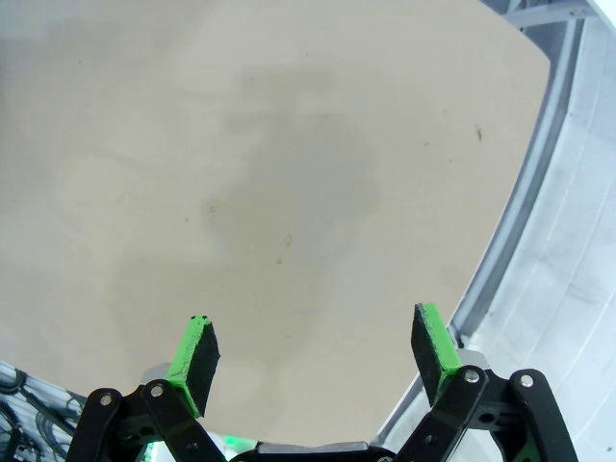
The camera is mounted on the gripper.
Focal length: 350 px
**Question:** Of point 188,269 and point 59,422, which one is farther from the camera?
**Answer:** point 59,422

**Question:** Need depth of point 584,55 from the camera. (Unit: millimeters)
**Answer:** ~1072 mm

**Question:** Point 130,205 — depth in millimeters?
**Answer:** ~292 mm

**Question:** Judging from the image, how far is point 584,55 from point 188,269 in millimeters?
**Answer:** ~1801 mm

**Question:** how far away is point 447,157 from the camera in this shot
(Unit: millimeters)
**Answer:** ~328 mm

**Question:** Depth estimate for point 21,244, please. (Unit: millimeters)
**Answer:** ~280 mm

